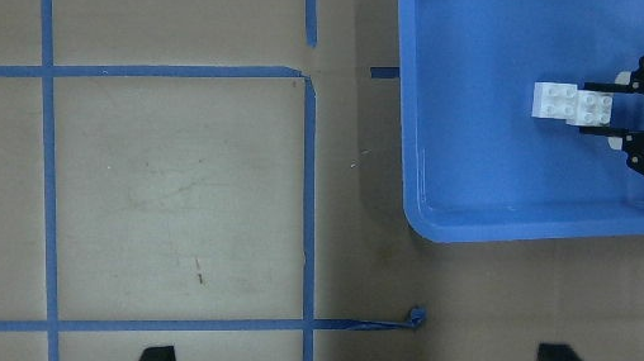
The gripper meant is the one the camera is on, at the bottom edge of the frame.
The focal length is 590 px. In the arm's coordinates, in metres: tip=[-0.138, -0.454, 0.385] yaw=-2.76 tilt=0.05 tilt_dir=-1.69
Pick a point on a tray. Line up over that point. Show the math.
Tray: pixel (503, 17)
Where the gripper would land: (317, 176)
Error right in the picture: about 0.174 m
Error up in the picture: about 0.147 m
Picture right, in the arm's axes = (cos(yaw), sin(yaw)) = (cos(-2.76), sin(-2.76)) = (-0.928, -0.372)
Picture up, in the arm's axes = (-sin(yaw), cos(yaw)) = (0.372, -0.928)
Move = error right * picture right + error up * picture up = 0.174 * (-0.928, -0.372) + 0.147 * (0.372, -0.928) = (-0.107, -0.201) m
New position = tip + move = (-0.138, -0.454) + (-0.107, -0.201) = (-0.245, -0.655) m
Distance to move = sqrt((-0.107)^2 + (-0.201)^2) = 0.228 m
Lined up before moving (within 0.02 m)? 0.228 >= 0.02, so no
